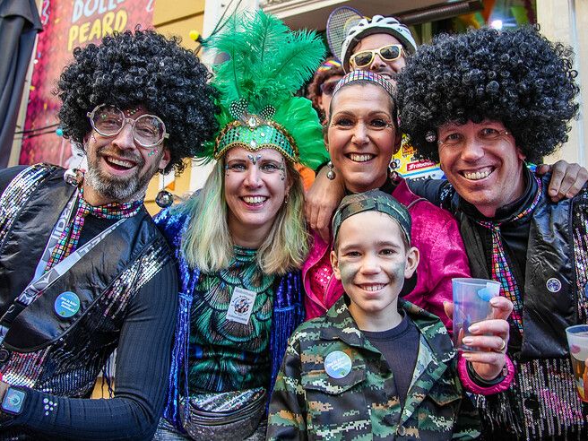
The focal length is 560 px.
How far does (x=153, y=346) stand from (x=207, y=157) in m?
1.29

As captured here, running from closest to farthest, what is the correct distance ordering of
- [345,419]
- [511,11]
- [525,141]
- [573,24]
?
[345,419]
[525,141]
[573,24]
[511,11]

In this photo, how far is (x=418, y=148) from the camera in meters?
2.84

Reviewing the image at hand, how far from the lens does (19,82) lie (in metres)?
5.63

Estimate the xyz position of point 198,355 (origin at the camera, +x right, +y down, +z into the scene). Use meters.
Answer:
(-0.47, 0.66, 2.73)

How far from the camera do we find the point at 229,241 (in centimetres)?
289

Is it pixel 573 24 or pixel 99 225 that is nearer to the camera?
pixel 99 225

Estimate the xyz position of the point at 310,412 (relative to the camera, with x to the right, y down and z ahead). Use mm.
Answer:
(62, 715, 2068)

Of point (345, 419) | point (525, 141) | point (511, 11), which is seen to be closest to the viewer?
point (345, 419)

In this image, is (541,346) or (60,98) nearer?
(541,346)

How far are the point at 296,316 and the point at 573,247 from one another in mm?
1293

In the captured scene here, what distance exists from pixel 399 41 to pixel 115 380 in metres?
2.52

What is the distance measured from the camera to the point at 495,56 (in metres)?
2.45

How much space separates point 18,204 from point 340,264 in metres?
1.51

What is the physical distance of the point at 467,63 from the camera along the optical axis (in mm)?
2469

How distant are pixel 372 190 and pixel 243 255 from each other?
0.76m

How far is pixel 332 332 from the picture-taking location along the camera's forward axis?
7.29ft

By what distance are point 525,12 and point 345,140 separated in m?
2.69

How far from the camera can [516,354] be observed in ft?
7.30

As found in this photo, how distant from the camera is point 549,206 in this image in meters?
2.31

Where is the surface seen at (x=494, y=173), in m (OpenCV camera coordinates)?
(0.85, -0.20, 2.34)

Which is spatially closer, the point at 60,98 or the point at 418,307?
the point at 418,307

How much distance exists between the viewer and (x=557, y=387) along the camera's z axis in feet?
7.06
